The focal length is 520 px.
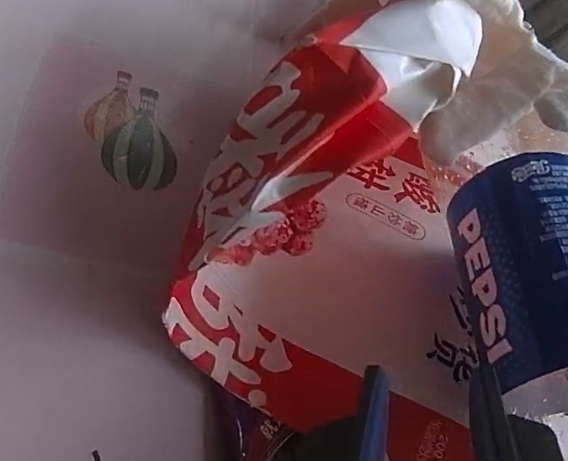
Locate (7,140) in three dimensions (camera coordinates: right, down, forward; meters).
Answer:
(-0.099, -0.031, 0.162)

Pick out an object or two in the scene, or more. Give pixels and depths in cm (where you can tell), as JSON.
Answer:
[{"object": "tissue", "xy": [491, 29]}, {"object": "bottle", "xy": [543, 265], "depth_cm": 14.3}]

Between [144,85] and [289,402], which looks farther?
[144,85]

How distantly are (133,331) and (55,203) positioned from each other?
0.05 metres

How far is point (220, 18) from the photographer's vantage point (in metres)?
0.25

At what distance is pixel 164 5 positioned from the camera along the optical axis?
23.5 centimetres

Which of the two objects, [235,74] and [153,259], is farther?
[235,74]

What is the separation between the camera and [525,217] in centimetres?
15.3

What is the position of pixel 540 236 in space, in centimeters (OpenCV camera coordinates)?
(8.0, 0.1, 14.8)

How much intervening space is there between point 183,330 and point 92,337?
29 millimetres

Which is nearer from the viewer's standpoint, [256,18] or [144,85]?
[144,85]

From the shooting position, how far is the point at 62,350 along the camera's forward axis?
5.62 inches

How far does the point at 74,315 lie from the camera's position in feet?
0.49

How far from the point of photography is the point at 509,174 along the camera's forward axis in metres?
0.16

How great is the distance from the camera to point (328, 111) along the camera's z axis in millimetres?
130

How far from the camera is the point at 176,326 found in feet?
0.51

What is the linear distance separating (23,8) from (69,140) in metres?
0.07

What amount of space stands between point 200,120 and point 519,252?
138 millimetres
